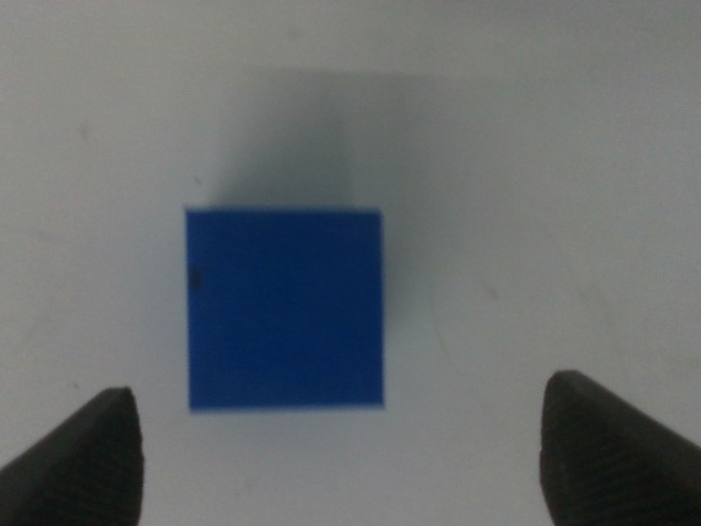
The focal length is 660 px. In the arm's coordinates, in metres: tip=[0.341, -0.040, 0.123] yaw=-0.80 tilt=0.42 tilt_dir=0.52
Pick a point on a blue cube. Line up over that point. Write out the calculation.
Blue cube: pixel (285, 263)
Where the gripper would land: (327, 384)
Offset right in the image: about -0.010 m
Offset up in the image: about 0.032 m
Image right, in the arm's axes = (cos(yaw), sin(yaw)) = (cos(-0.80), sin(-0.80)) = (0.697, -0.717)
Image up, in the arm's axes = (-sin(yaw), cos(yaw)) = (0.717, 0.697)
Move = offset right * image right + offset up * image up = -0.010 * (0.697, -0.717) + 0.032 * (0.717, 0.697) = (0.016, 0.029) m
Target = tip + move = (0.341, -0.040) + (0.016, 0.029) = (0.357, -0.011) m
Distance to move = sqrt(0.016^2 + 0.029^2) = 0.033 m
Already lined up (within 0.02 m)? 0.033 >= 0.02, so no
